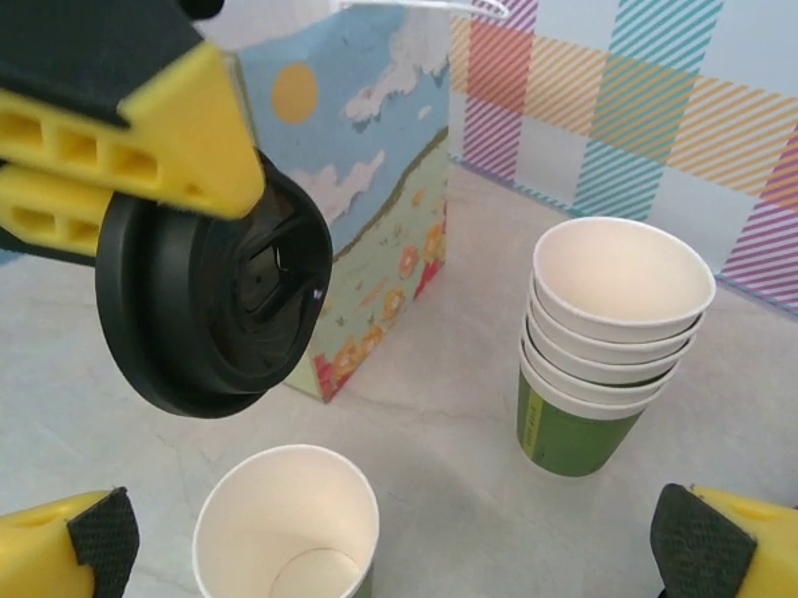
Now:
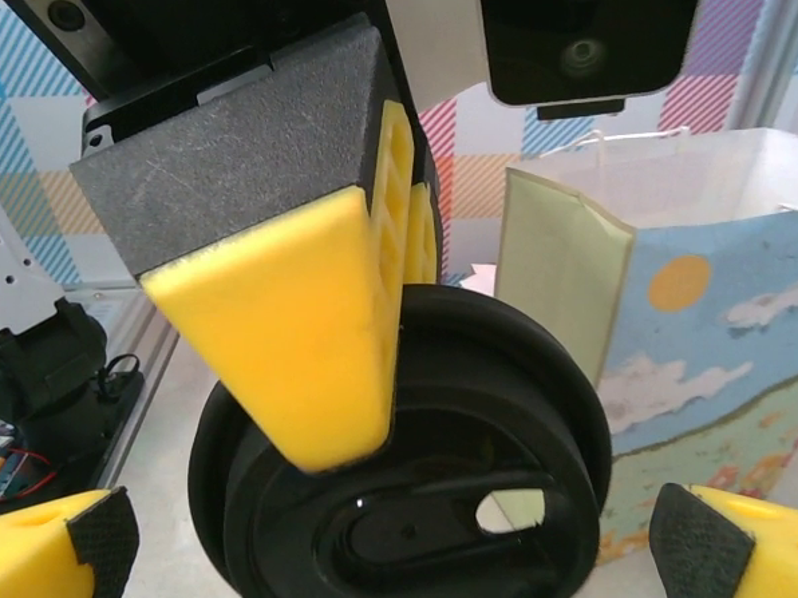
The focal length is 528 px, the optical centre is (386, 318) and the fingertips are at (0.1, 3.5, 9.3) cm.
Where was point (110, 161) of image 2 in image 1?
out of view
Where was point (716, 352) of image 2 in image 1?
[352, 149]
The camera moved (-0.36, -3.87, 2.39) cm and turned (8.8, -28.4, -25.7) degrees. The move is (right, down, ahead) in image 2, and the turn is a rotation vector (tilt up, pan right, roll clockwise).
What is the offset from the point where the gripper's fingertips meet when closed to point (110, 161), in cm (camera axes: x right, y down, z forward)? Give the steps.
Match in image 1: out of view, so can't triangulate
Estimated depth ~ 8.8 cm
Right of the camera = (x - centre x) * depth / focal length = (110 - 386) * 8.8 / 528 = -4.6 cm
Down from the camera = (y - centre y) * depth / focal length = (161 - 318) * 8.8 / 528 = -2.6 cm
Offset = (right, down, depth) - fingertips = (-4.6, -2.6, 8.8) - (0.1, 3.5, 9.3) = (-4.7, -6.1, -0.5) cm
Between the fingers? no
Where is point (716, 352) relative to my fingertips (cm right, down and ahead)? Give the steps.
Match in image 1: (352, 149)
Lens distortion: small
Without the rotation = (352, 149) rotated by (-8.8, 28.4, 25.7) degrees = (686, 283)
Disparity in y = 283 - 352 = -69 px
Pixels from centre = 283 - 318 = -35 px
Depth = (focal length * move down - pixels from centre * move ahead) / disparity = (528 * (-3.87) - (-35) * 2.39) / (-69) = (-2043.36 - (-83.65)) / (-69) = -1959.71 / (-69) = 28.4 cm
Right of the camera ~ 18.0 cm
Down from the camera ~ 1.8 cm
Offset = (right, down, depth) - fingertips = (18.0, 1.8, 28.4) - (0.1, 3.5, 9.3) = (17.9, -1.7, 19.1) cm
Between the fingers? no
